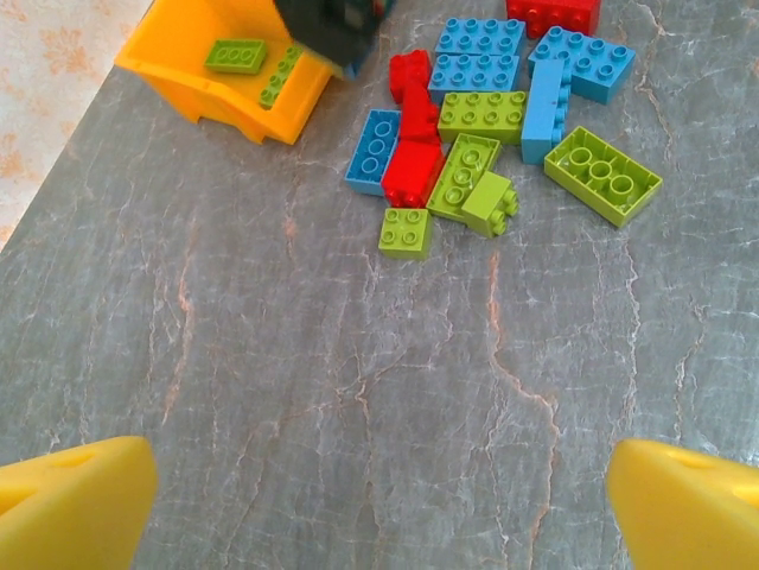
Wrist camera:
Someone named the side of the lime green brick at <586, 165> that the small lime brick at <407, 228> is on and got it wrong. Which side did they name, left or right?

right

If someone named the wrong side of the red lego brick at <409, 178> for the lime green brick at <586, 165> from the camera's view, which side would the error say: right or left?

left

